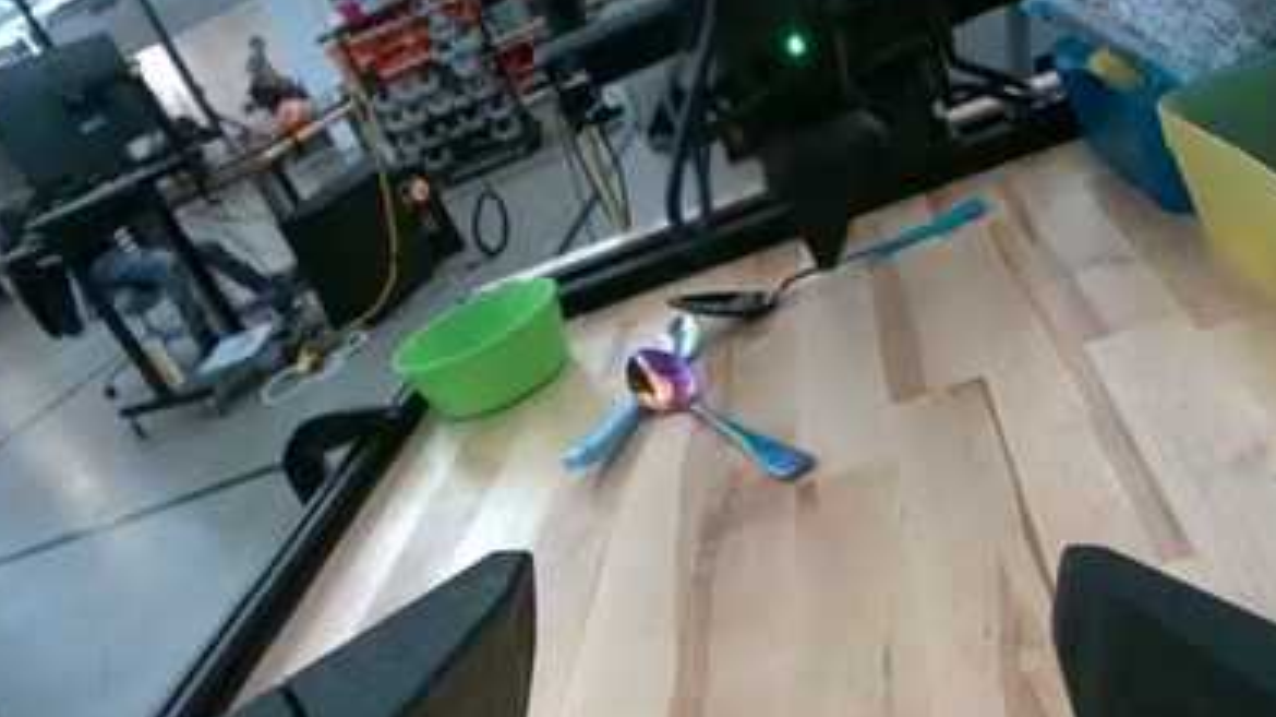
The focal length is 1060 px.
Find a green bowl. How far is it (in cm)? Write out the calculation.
Location: (482, 358)
Edges: (417, 388), (560, 317)
Size in the image = √((560 − 417)² + (388 − 317)²) = 160 px
True size ≈ 10.5 cm
Depth = focal length × true size / size in the image = 1060 × 10.5 / 160 = 69.6 cm
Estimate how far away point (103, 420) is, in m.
4.850
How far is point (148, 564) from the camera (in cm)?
324.2
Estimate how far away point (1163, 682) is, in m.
0.085
